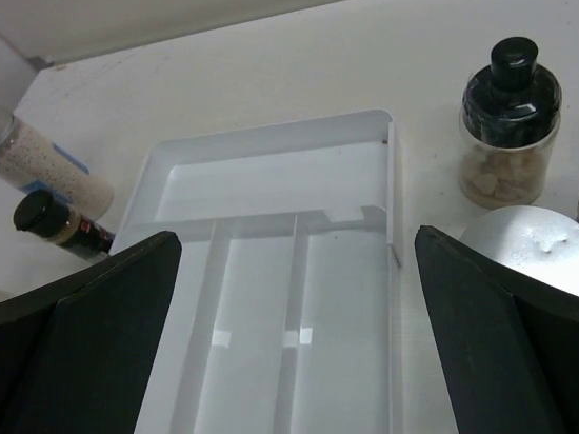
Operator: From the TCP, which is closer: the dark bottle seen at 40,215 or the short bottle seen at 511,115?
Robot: the short bottle
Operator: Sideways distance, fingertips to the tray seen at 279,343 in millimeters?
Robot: 20 millimetres left
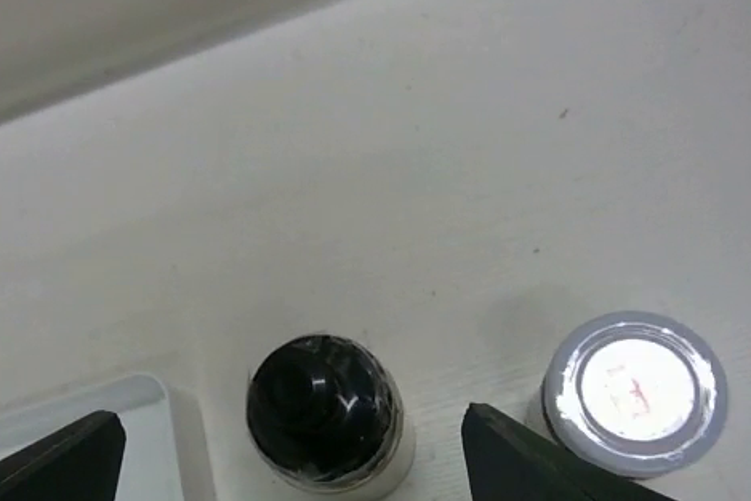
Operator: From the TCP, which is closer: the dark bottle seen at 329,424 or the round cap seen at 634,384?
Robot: the dark bottle
